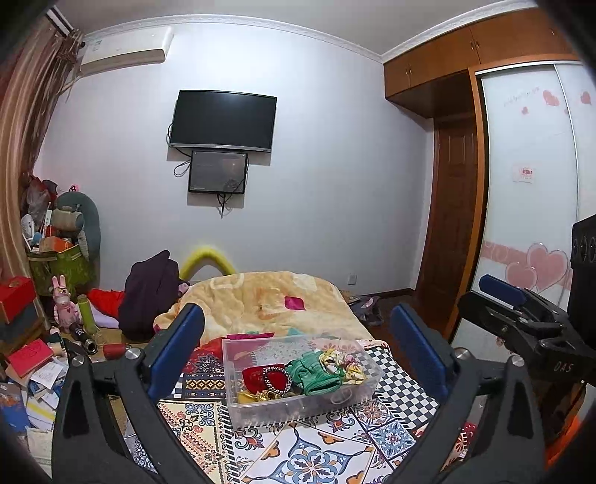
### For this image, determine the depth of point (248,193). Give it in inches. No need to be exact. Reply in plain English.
The z-distance from the camera to point (248,193) is 64 in.

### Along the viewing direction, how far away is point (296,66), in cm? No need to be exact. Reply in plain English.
The range from the camera to point (296,66) is 150 cm.

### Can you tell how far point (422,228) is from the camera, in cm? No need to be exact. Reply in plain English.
The range from the camera to point (422,228) is 228 cm.

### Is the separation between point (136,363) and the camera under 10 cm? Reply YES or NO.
YES

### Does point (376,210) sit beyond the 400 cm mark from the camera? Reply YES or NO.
NO

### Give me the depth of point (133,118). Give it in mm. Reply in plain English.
Relative to the camera, point (133,118) sits at a depth of 1176 mm.

